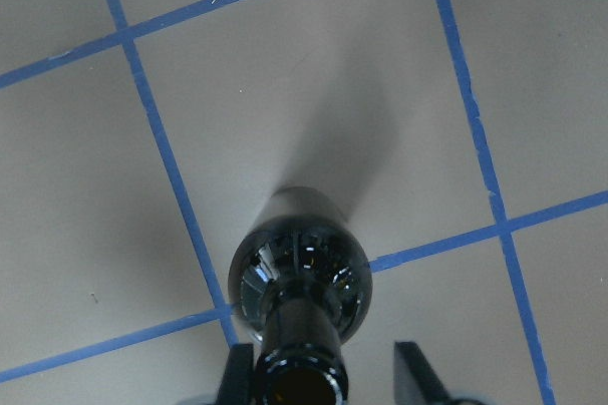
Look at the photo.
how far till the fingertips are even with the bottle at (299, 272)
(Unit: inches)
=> About 2.1in
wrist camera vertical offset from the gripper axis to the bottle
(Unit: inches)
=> Up by 0.8in
